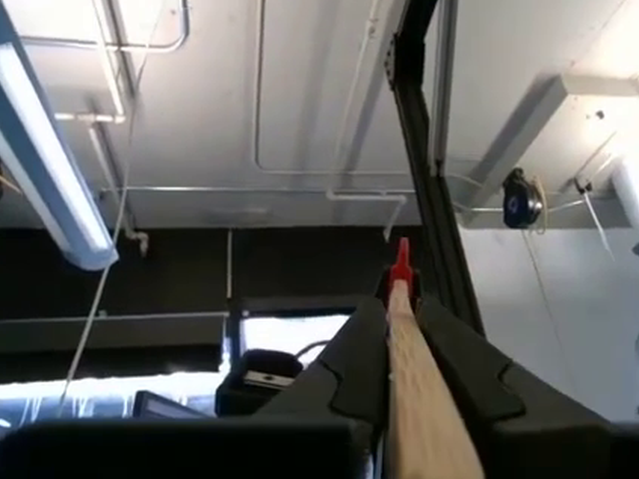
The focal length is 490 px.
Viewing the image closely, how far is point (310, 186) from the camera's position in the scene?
10.695ft

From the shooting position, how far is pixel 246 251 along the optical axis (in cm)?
356.1

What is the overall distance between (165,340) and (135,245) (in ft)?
2.331

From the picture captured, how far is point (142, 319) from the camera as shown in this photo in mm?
3209

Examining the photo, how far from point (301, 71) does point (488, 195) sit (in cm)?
139.0

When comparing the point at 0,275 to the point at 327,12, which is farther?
the point at 0,275

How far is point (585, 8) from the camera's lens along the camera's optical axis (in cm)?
192.2

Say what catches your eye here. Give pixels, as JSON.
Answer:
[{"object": "red blade", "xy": [399, 274]}, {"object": "handle", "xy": [408, 398]}]

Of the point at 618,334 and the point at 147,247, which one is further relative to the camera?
the point at 147,247

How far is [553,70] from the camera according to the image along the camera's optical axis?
7.192ft

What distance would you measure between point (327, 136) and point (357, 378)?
2.835 metres

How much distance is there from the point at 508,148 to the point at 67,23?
222.2 centimetres

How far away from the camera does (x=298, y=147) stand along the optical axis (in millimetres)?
2905

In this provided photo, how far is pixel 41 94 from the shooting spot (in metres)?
1.516

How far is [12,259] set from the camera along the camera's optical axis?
3.191 metres

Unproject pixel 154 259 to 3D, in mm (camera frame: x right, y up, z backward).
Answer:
(-1115, -134, -3399)

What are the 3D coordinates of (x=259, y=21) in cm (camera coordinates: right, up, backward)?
(-26.4, 95.8, -216.0)

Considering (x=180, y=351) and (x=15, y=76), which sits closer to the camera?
(x=15, y=76)
